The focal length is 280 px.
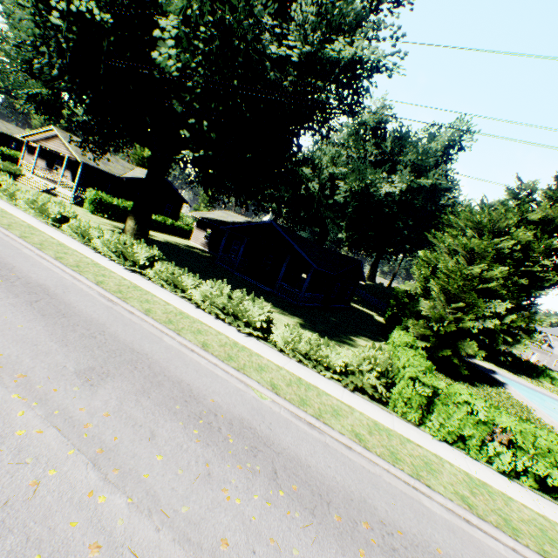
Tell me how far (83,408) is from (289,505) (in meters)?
4.06

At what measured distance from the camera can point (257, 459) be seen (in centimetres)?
553

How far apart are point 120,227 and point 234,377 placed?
24.7 metres

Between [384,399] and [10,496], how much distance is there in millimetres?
9842

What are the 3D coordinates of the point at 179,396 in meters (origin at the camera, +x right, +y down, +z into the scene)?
(-2.31, 2.72, 6.46)

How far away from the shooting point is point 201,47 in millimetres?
12828

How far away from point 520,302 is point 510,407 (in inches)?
932

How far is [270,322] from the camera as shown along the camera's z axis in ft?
41.0

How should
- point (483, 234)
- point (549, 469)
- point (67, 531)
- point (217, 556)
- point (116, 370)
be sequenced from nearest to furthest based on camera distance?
1. point (67, 531)
2. point (217, 556)
3. point (116, 370)
4. point (549, 469)
5. point (483, 234)

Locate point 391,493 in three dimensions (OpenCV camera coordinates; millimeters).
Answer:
(2453, 4687, 6109)

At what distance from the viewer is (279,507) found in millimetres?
4699

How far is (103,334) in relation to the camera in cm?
773

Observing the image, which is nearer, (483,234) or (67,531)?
(67,531)

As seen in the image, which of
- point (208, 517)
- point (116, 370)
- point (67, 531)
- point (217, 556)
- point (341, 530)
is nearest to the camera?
point (67, 531)

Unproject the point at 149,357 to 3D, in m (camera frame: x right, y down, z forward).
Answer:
(-3.50, 2.11, 7.55)

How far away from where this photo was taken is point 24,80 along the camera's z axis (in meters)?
17.5

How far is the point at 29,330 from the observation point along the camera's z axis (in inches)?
261

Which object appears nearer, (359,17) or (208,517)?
(208,517)

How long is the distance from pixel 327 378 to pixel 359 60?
15.9 meters

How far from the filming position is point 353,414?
8625 millimetres

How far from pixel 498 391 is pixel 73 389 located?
26131mm

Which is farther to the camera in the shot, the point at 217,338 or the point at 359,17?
the point at 359,17

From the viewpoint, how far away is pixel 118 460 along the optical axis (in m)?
4.39
